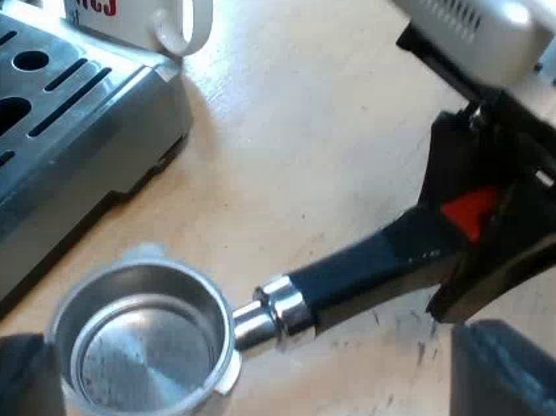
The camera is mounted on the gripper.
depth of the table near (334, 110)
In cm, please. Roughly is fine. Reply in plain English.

Relative to the camera, the table near (334, 110) sits at a depth of 50 cm.

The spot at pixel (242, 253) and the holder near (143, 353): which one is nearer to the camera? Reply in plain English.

Between the holder near (143, 353) and the spot at pixel (242, 253), the nearer to the camera turns out to be the holder near (143, 353).

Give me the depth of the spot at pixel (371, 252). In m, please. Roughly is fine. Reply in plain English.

The distance between the lens and the spot at pixel (371, 252) is 0.30 m.

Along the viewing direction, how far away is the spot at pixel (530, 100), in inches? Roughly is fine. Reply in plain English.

The camera sees the spot at pixel (530, 100) at a depth of 11 in.

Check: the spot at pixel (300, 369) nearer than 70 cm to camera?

Yes

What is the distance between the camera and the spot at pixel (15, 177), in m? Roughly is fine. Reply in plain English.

From where the picture was taken, the spot at pixel (15, 177) is about 0.36 m away.

